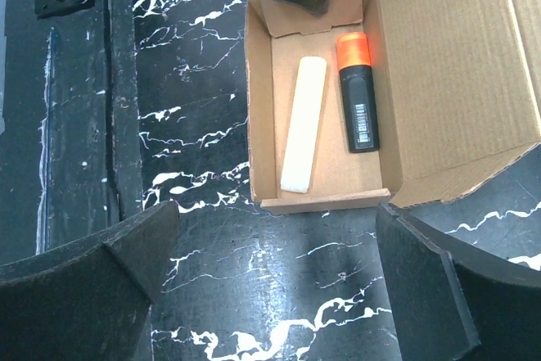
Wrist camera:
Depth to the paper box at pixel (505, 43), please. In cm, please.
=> About 16.5 centimetres.
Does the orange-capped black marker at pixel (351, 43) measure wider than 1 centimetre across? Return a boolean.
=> True
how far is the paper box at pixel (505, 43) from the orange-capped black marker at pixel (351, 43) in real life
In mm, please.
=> About 155 millimetres.
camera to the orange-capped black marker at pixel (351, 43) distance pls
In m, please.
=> About 0.304 metres.
